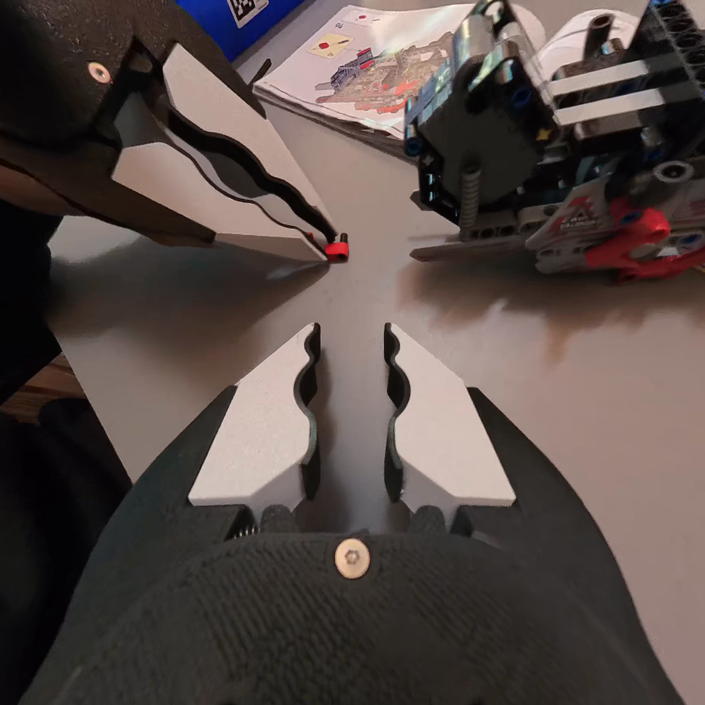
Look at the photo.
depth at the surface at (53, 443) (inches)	8.5
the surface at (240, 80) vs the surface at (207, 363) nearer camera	surface at (240, 80)
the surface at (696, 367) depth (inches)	5.0
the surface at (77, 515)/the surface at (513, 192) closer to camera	surface at (513, 192)
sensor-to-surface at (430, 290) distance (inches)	6.5
